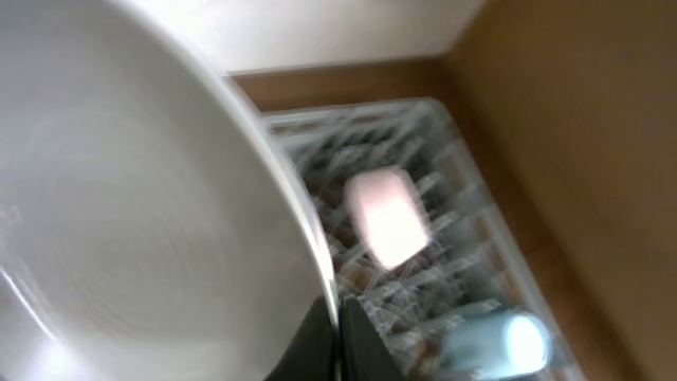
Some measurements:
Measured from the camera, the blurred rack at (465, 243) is 46.8 cm away.
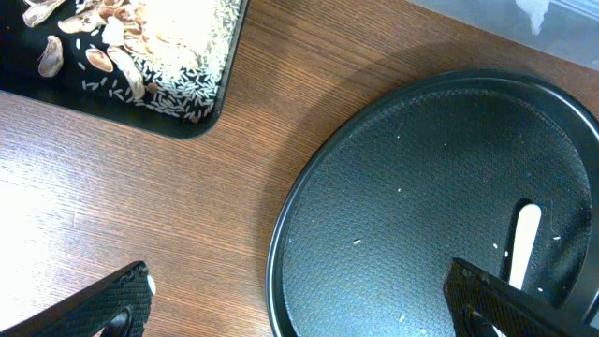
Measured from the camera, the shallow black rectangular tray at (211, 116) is 23.6 cm away.
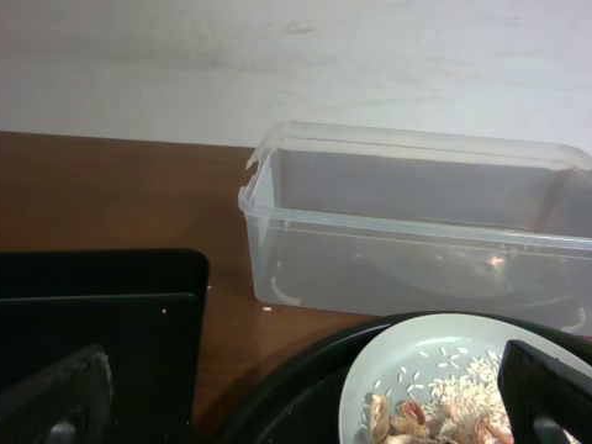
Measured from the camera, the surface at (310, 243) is 28.7 cm away.
